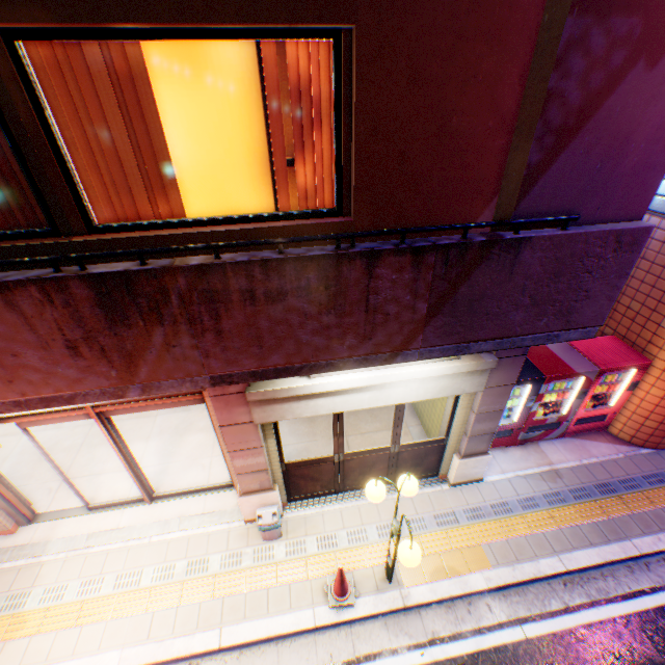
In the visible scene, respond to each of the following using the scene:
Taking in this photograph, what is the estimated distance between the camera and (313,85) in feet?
10.8

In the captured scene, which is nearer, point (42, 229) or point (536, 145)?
point (536, 145)

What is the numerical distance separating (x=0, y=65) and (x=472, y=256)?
416cm

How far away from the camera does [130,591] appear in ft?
17.4

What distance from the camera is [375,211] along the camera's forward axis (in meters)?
3.76

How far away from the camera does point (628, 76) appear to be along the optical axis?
2.31 metres

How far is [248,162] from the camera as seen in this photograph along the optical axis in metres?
3.84

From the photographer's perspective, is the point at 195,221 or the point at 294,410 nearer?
the point at 195,221

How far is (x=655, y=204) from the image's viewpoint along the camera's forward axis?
6.09m

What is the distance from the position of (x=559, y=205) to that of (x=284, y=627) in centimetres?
637

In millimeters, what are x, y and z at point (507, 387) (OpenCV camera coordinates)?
(2767, 862, 5254)

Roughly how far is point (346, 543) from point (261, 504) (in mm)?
1642

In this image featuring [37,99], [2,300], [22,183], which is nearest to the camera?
[2,300]

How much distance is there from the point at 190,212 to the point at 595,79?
395 cm

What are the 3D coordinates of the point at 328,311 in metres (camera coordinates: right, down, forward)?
(-0.03, -0.18, 2.83)

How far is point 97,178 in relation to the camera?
344 cm

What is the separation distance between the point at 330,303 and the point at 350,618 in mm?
5055

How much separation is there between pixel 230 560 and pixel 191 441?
9.43 feet

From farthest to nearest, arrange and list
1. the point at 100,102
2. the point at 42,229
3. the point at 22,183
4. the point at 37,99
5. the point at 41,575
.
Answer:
the point at 41,575 > the point at 42,229 > the point at 22,183 > the point at 100,102 > the point at 37,99

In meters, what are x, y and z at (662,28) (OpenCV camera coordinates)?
(2.16, -1.99, 2.18)

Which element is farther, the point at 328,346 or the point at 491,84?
the point at 491,84

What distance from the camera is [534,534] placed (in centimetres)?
587

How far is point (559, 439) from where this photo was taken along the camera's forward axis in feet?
24.6
